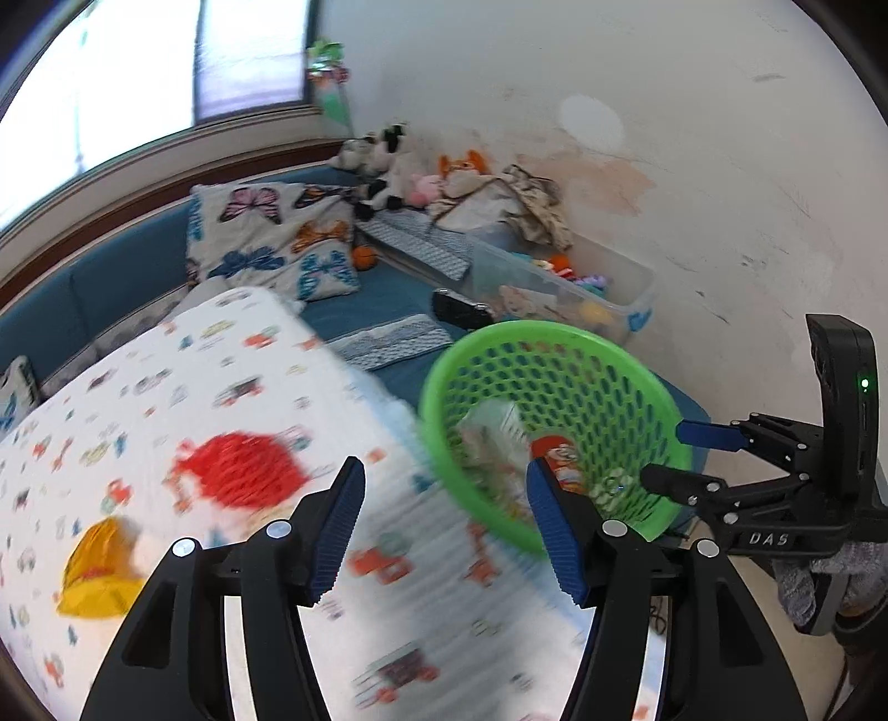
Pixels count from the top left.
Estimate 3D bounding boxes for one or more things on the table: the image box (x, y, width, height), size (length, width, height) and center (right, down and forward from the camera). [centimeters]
- red mesh scrubber: [172, 432, 137, 77], [9.5, 4.3, 5.1], [-14.5, 8.1, 19.9] cm

